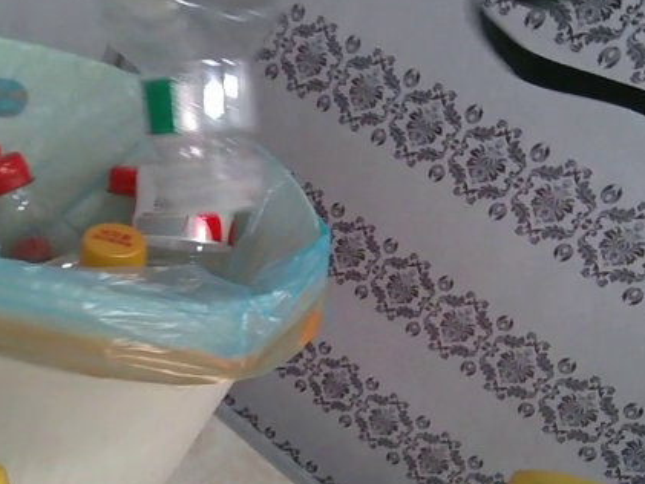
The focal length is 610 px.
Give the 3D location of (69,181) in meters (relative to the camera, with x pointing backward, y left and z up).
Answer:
(-0.438, 0.190, 0.046)

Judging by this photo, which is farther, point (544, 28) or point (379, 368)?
point (379, 368)

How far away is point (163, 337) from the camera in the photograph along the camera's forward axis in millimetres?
229

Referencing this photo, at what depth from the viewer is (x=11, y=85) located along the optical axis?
0.391 meters

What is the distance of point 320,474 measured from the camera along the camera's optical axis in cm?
65.4

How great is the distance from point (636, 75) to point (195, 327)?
380mm

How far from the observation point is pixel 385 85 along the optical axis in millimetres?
530

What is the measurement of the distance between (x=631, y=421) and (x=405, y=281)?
0.707ft

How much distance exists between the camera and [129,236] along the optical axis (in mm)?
285

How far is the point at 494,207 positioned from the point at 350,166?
13.0 cm

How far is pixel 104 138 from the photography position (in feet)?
1.424

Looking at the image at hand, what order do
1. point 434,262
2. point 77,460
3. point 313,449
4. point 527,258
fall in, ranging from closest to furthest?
1. point 77,460
2. point 527,258
3. point 434,262
4. point 313,449

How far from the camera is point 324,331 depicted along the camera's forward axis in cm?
61.2

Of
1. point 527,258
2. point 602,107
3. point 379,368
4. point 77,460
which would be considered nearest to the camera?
point 77,460

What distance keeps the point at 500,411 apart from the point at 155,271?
16.68 inches

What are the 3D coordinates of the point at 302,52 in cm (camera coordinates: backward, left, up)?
(-55.3, 1.9, 16.9)

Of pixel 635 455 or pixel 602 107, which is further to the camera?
pixel 635 455

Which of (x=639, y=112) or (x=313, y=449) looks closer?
(x=639, y=112)

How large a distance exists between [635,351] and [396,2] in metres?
0.338

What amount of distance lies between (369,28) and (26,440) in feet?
1.373

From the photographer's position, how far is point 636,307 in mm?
491

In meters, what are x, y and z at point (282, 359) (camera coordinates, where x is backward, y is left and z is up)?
(-0.267, 0.018, -0.052)

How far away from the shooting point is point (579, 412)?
20.76 inches
